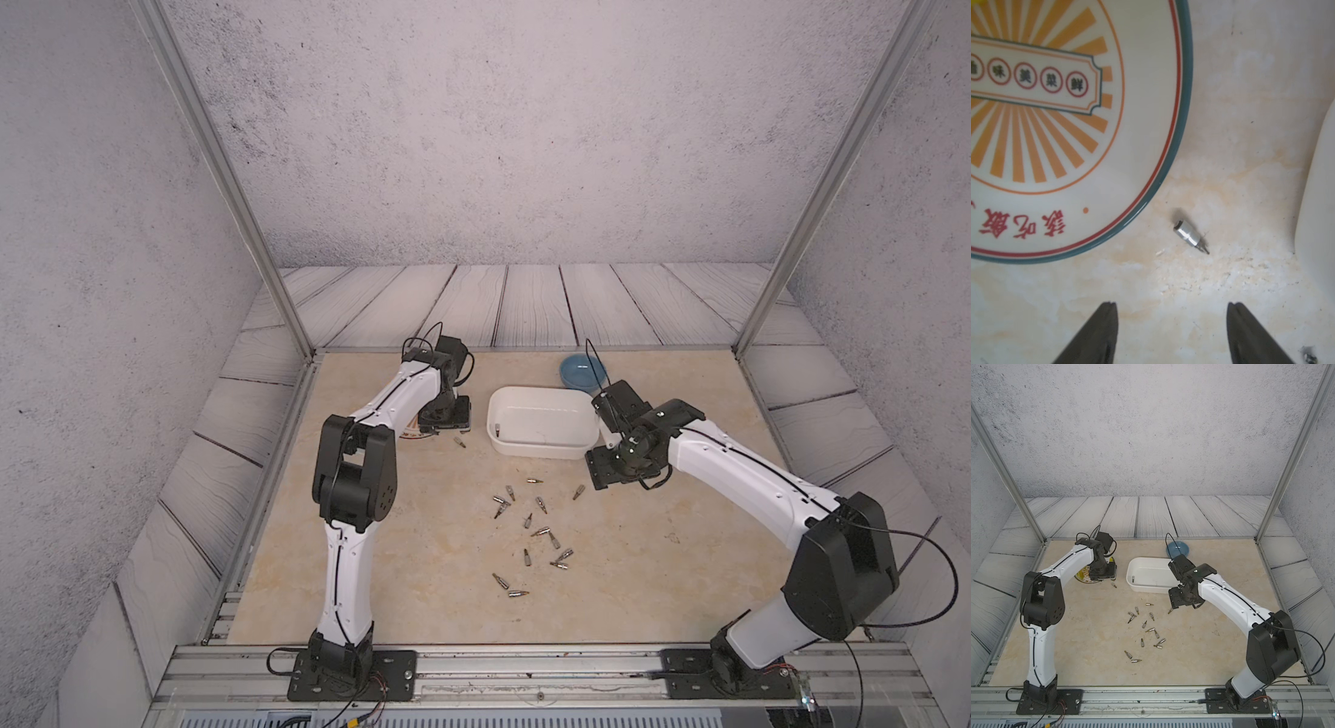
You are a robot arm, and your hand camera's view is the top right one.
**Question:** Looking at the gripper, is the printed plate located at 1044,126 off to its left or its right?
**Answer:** Left

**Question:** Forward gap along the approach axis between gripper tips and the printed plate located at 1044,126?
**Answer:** 6.3 cm

